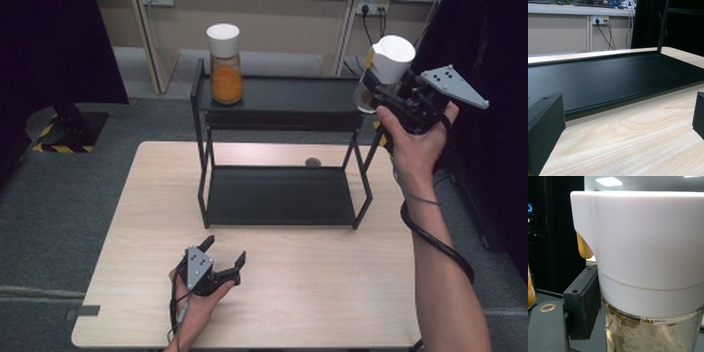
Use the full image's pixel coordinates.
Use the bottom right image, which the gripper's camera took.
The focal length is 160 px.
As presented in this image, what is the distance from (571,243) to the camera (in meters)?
1.199

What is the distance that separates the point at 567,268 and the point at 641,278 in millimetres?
1242

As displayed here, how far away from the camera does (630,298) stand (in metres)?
0.065

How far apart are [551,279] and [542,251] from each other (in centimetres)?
22.2

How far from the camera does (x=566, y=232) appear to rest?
1.206m

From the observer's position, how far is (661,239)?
5.2cm

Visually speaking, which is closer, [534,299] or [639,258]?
[639,258]

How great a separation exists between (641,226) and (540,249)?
1.353 m

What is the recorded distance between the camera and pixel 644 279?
0.196 feet

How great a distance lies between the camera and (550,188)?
3.854 feet

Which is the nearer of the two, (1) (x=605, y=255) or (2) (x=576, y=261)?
(1) (x=605, y=255)

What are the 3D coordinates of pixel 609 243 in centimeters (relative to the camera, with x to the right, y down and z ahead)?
(-0.2, -0.8, 6.1)

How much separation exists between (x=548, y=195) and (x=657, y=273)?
50.96 inches

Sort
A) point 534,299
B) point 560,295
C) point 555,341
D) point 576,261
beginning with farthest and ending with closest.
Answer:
point 576,261 → point 560,295 → point 534,299 → point 555,341

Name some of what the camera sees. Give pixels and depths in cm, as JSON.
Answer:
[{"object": "white cap", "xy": [649, 238], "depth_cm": 5.3}]

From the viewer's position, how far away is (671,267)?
56 millimetres

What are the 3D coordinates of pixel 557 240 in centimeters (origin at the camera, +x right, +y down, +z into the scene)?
(-42.8, -17.3, 124.9)

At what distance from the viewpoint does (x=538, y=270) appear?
4.320 feet
